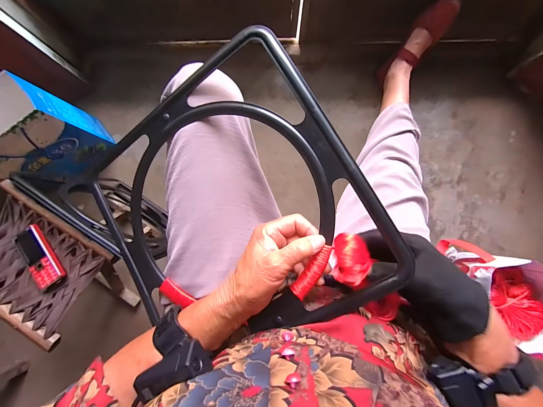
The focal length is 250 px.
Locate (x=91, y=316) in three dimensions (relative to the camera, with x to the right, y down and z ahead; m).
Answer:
(-0.592, 0.372, 0.816)

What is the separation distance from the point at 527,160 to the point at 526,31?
0.376 meters

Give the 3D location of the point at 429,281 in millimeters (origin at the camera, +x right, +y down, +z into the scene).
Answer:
(164, 81, 257)

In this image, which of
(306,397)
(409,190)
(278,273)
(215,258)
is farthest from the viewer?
(409,190)

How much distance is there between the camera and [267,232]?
277 millimetres

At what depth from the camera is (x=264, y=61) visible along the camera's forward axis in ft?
2.671

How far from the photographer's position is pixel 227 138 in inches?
12.38

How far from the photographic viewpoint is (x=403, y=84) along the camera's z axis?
2.242 ft

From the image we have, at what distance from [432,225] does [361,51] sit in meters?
0.593

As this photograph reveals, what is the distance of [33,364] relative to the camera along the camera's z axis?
2.656 feet

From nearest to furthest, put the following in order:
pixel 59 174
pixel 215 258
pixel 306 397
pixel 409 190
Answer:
1. pixel 306 397
2. pixel 215 258
3. pixel 409 190
4. pixel 59 174

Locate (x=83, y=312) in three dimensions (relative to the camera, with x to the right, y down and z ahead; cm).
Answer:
(-60.5, 35.0, 79.9)

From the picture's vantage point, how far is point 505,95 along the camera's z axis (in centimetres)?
77.8

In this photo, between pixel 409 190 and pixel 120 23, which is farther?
pixel 120 23

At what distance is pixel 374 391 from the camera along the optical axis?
0.190m

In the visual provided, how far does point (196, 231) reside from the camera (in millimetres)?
309

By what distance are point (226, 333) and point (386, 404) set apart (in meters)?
0.162

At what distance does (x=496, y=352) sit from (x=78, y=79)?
112.6 centimetres

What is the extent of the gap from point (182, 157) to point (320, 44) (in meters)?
0.725

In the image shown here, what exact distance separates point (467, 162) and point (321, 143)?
0.790m

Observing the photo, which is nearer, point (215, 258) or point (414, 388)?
point (414, 388)

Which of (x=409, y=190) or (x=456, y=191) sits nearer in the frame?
(x=409, y=190)

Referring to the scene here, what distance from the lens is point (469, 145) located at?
797 millimetres
